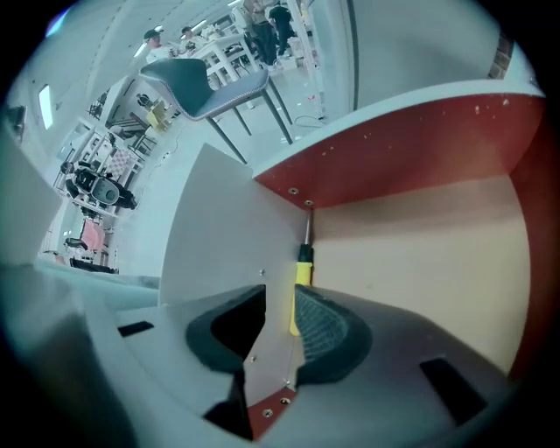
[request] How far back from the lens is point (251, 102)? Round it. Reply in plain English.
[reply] 120 centimeters.
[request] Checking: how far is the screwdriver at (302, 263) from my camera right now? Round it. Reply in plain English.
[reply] 17 centimeters or so.
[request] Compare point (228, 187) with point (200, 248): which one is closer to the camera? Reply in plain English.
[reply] Point (200, 248) is nearer the lens.
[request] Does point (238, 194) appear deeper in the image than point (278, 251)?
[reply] no
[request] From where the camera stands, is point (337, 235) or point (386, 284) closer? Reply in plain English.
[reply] The closer one is point (386, 284).
